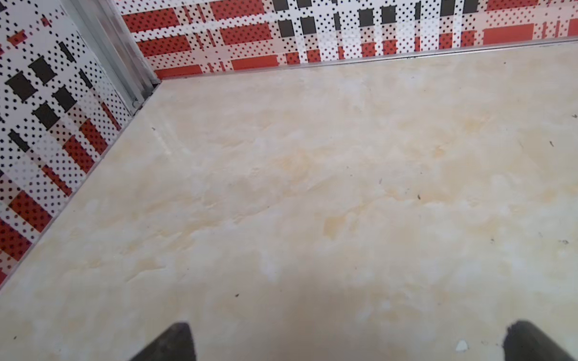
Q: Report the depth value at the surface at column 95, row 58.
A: Depth: 459 millimetres.
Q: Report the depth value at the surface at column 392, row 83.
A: Depth: 354 millimetres.
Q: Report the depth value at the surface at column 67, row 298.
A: Depth: 270 millimetres.
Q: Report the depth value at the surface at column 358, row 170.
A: Depth: 278 millimetres.
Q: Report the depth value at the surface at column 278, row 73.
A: Depth: 422 millimetres.
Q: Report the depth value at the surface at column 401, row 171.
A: Depth: 266 millimetres.
